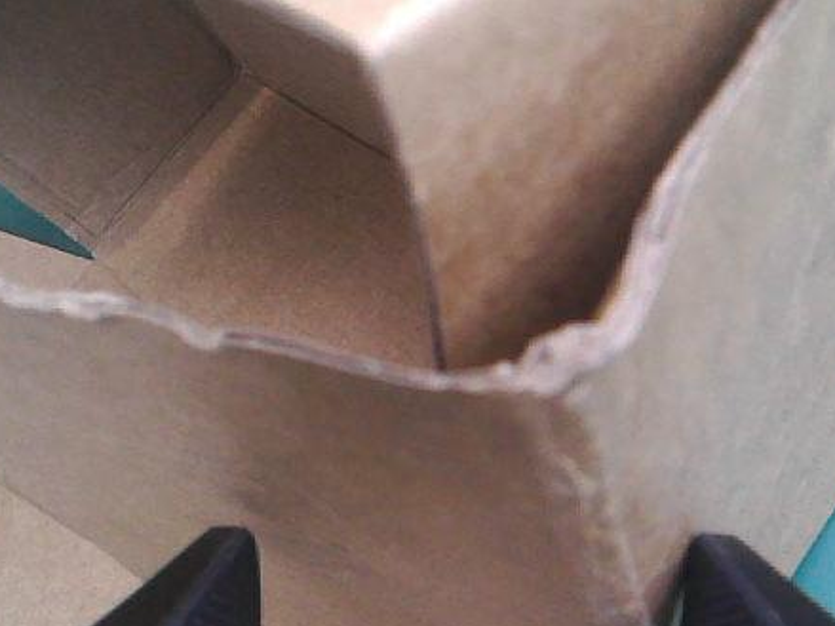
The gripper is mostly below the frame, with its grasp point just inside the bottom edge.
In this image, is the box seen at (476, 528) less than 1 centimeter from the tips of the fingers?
Nope
